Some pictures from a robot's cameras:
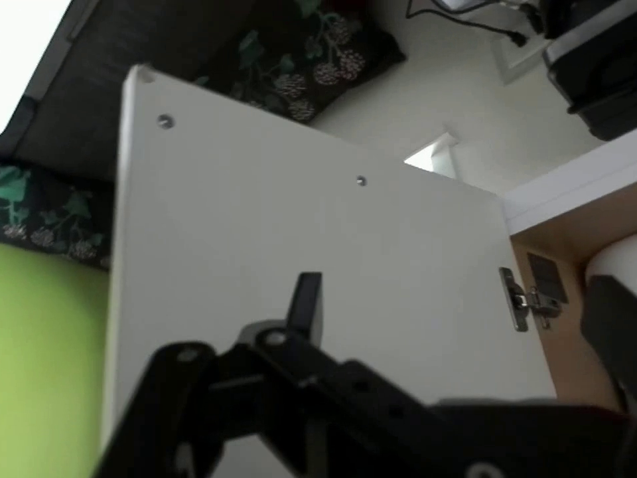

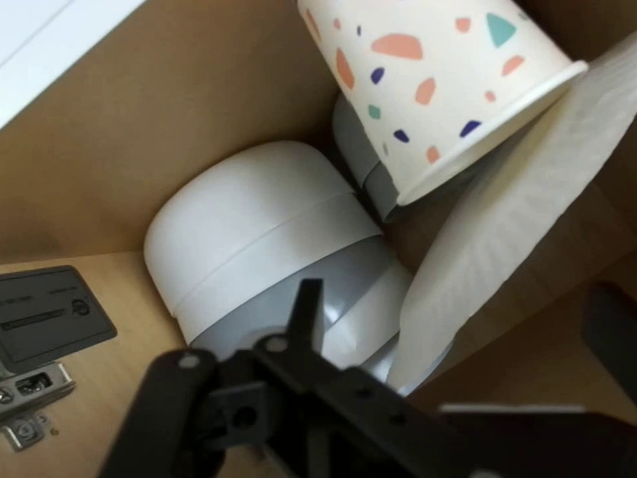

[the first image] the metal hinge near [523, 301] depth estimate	0.47 metres
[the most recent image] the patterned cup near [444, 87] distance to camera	0.16 metres
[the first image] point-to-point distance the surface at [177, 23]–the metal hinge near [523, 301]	1.20 metres
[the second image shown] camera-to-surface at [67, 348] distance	0.30 metres
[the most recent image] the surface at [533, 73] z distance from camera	0.16 metres
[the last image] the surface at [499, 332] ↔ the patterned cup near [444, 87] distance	0.36 metres
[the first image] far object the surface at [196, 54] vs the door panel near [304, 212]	the surface at [196, 54]
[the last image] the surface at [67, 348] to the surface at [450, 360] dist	0.34 metres
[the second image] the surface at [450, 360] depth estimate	0.48 metres
